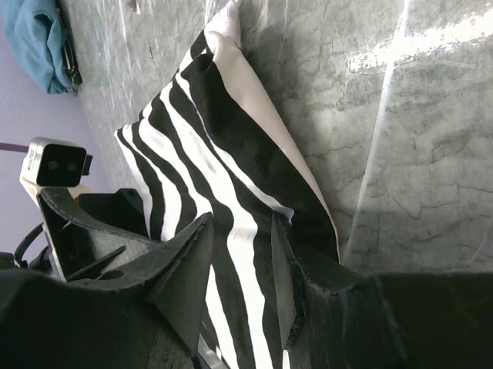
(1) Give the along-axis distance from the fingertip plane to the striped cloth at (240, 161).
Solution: 1.1 centimeters
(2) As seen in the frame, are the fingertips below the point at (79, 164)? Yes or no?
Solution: yes
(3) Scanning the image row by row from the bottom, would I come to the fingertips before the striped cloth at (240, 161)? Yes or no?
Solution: yes
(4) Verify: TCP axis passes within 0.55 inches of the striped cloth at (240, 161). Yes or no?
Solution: no
